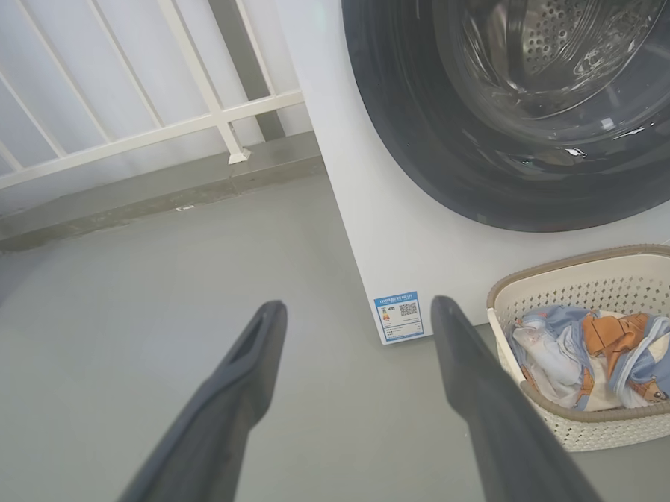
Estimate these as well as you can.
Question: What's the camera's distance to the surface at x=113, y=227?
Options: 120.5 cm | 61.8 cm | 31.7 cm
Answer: 120.5 cm

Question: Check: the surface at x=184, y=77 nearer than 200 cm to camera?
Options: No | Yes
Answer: Yes

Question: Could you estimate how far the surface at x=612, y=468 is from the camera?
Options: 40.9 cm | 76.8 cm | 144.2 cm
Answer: 40.9 cm

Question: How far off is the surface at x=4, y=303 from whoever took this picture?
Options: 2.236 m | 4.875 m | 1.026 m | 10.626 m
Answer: 1.026 m

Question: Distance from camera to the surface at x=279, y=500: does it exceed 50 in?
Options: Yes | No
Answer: No

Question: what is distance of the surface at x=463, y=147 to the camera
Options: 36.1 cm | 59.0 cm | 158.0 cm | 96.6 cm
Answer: 36.1 cm

